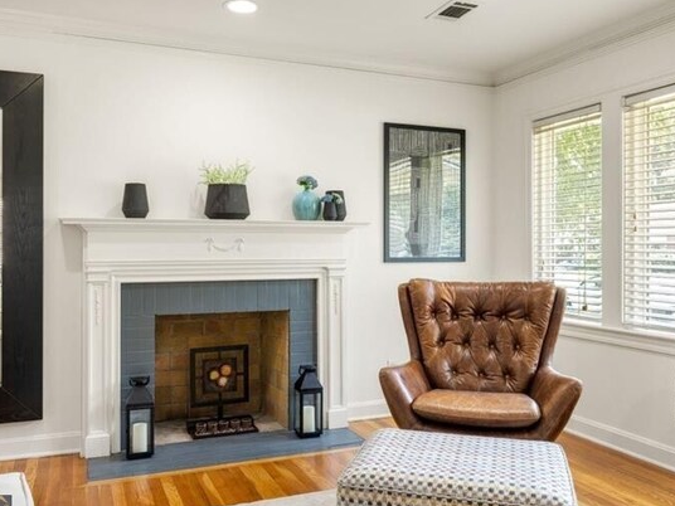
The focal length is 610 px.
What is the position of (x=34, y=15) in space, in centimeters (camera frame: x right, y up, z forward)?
(-170, 133, 340)

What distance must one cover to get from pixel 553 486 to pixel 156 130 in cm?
296

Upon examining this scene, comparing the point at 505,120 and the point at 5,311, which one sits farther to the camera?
the point at 505,120

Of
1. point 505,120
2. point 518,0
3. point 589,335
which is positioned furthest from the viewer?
point 505,120

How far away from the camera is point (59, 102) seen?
3526mm

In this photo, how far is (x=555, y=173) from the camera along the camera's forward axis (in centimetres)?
419

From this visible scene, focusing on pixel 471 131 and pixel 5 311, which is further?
pixel 471 131

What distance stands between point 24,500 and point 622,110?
3.58 meters

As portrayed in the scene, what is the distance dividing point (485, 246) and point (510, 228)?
252 mm

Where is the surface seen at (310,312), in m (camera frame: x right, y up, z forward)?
(-0.18, -0.40, 4.03)

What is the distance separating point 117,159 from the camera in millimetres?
3648

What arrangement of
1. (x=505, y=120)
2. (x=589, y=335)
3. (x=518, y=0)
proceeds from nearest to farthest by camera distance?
(x=518, y=0), (x=589, y=335), (x=505, y=120)

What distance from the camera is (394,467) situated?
6.71 feet

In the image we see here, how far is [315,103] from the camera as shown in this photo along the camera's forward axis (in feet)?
13.6

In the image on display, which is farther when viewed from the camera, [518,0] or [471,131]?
[471,131]

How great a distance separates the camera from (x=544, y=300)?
3.19 metres

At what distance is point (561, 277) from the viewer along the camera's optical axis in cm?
414

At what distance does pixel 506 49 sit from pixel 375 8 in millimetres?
1179

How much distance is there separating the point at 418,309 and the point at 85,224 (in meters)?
1.92

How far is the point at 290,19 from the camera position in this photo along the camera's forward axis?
3.50 metres

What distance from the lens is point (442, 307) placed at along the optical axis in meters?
3.33

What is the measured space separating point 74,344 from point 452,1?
289cm

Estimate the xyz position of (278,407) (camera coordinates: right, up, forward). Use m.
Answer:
(-0.40, -1.05, 4.12)
